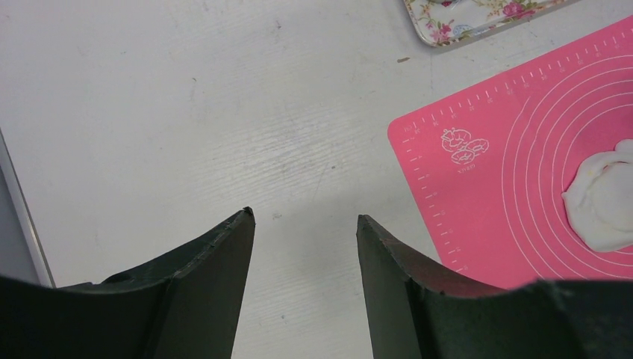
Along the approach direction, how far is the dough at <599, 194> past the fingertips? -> Approx. 10.7 cm.
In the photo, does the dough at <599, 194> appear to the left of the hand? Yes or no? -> No.
